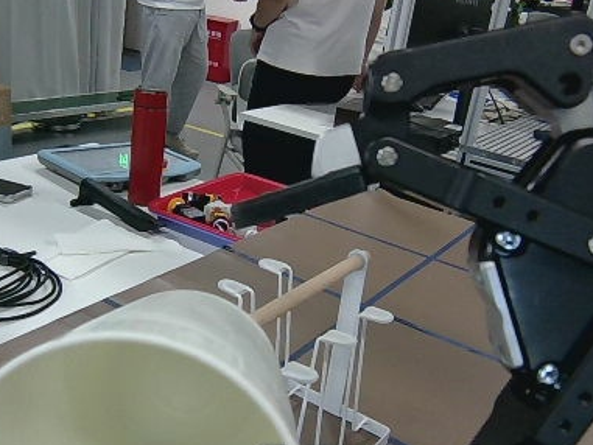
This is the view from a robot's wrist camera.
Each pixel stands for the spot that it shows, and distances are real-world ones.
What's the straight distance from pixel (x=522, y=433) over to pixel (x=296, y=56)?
about 234.6 cm
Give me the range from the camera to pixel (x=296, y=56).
about 245.6 cm
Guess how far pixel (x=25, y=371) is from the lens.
about 17.5 cm
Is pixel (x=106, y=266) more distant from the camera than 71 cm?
yes
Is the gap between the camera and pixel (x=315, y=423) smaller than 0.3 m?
no
